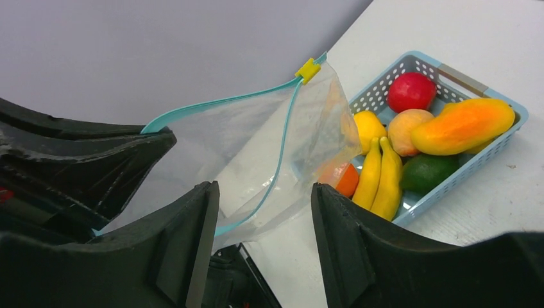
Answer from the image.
[request] How far away from the viewer does the point at (x=248, y=267) sit in cm? Return JSON.
[reply] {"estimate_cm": 56}
[request] What distance is the point at (x=158, y=111) from the camera at in cm? Return JSON.
[reply] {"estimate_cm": 57}
[request] What depth does the camera see the point at (x=374, y=145) at in cm? Return JSON.
[reply] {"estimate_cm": 46}
[request] Checking: how far is the point at (x=150, y=145) from my camera right now in cm? Return JSON.
[reply] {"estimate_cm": 20}
[request] Work out how far the point at (x=101, y=58) is from the camera's viewpoint. Measure in cm. Return JSON.
[reply] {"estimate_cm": 47}
[request] What's the distance from my viewpoint to the point at (x=493, y=173) in cm? Return JSON.
[reply] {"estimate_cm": 41}
